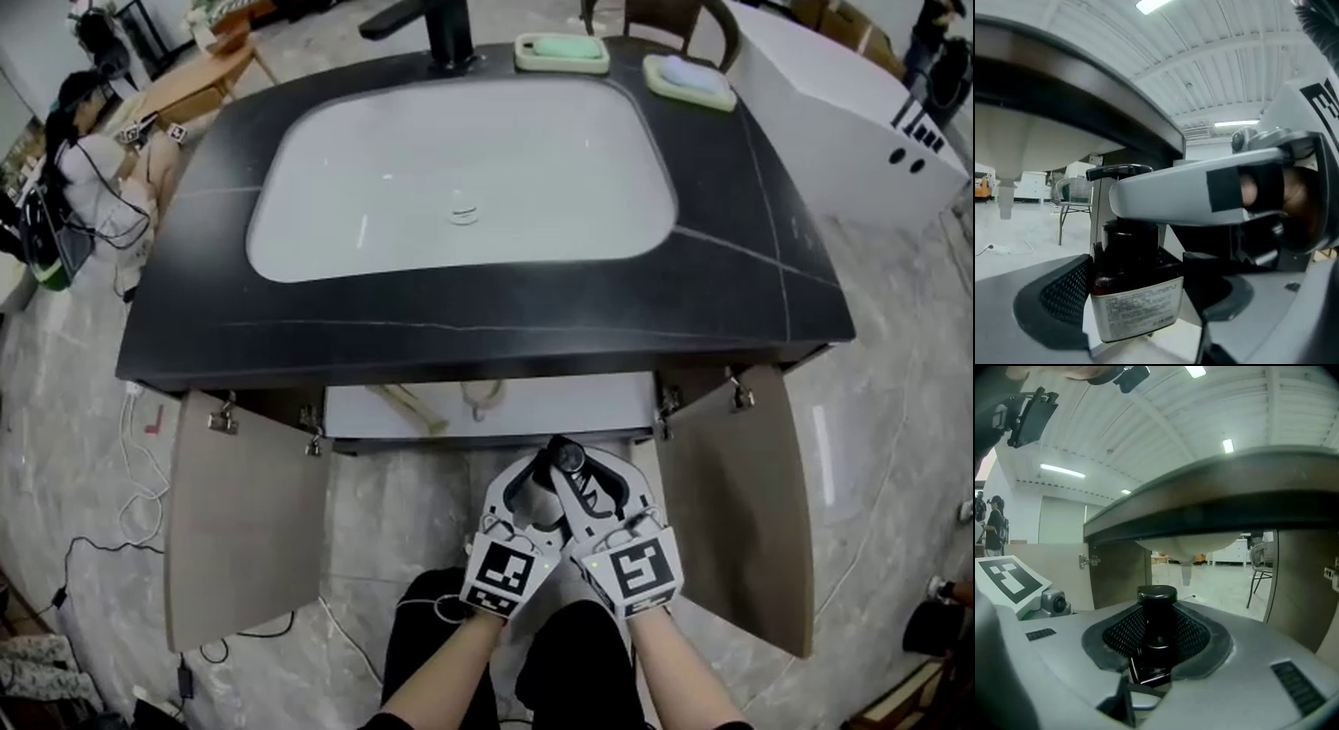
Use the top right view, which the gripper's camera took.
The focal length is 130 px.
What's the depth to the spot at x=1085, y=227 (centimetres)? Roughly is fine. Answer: In this image, the depth of the spot at x=1085, y=227 is roughly 151 cm.
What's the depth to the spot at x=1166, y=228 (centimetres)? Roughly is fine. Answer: In this image, the depth of the spot at x=1166, y=228 is roughly 34 cm.
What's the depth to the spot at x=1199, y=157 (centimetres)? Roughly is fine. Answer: In this image, the depth of the spot at x=1199, y=157 is roughly 454 cm.
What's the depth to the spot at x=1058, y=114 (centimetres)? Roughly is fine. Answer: In this image, the depth of the spot at x=1058, y=114 is roughly 12 cm.
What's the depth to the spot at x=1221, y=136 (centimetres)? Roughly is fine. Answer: In this image, the depth of the spot at x=1221, y=136 is roughly 412 cm.
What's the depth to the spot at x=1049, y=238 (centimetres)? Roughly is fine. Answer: In this image, the depth of the spot at x=1049, y=238 is roughly 92 cm.
